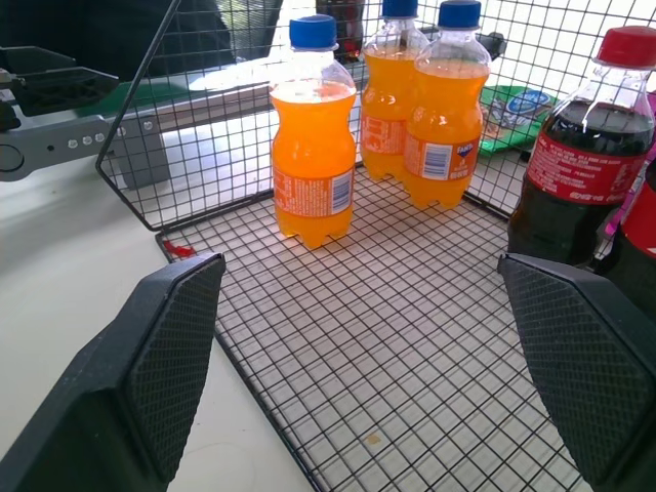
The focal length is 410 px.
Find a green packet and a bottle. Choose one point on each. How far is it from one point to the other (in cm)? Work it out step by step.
Green packet: pixel (516, 110), depth ≈ 52.8 cm
Bottle: pixel (313, 153), depth ≈ 27.6 cm
Difference across the image ≈ 28.4 cm
Depth difference = 52.8 - 27.6 = 25.2 cm
Total distance = √(difference across the image² + depth difference²) = √(28.4² + 25.2²) = 38.0 cm
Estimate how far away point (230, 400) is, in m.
0.221
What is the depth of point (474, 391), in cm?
22.4
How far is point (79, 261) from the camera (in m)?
0.317
